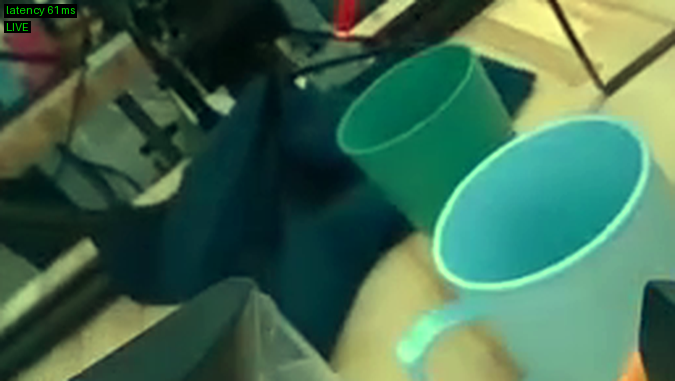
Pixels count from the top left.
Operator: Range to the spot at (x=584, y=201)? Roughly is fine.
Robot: About 34cm
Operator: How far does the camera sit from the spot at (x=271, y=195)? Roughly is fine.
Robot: About 59cm
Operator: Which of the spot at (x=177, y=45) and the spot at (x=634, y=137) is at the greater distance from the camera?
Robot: The spot at (x=177, y=45)
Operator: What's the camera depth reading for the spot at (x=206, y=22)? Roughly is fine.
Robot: About 65cm
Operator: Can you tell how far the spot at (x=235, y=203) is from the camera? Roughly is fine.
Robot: About 58cm
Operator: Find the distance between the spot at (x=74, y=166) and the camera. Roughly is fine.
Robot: About 170cm
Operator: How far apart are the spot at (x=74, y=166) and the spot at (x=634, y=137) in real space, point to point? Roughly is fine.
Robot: About 153cm
